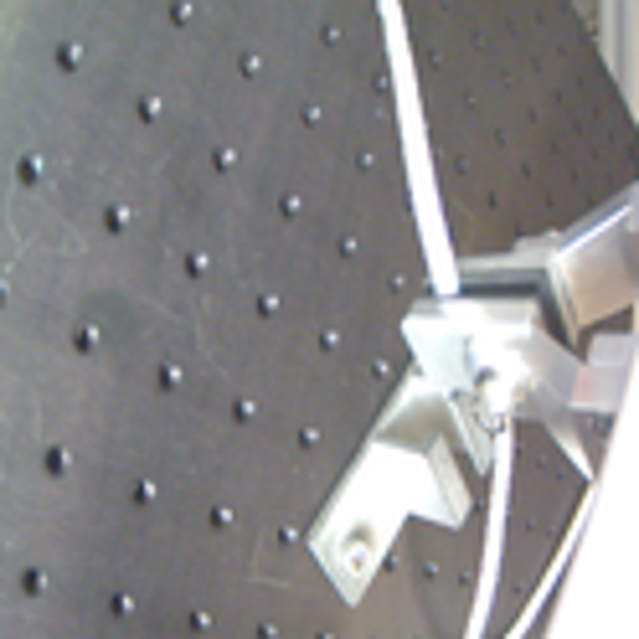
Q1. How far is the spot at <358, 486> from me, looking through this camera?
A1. 0.174 metres

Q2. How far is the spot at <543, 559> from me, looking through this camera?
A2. 0.259 metres

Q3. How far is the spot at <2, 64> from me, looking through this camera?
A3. 0.112 metres

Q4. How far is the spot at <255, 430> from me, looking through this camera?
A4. 0.155 metres

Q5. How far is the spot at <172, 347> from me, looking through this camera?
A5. 0.140 metres

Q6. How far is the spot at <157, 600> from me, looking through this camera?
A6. 0.136 metres

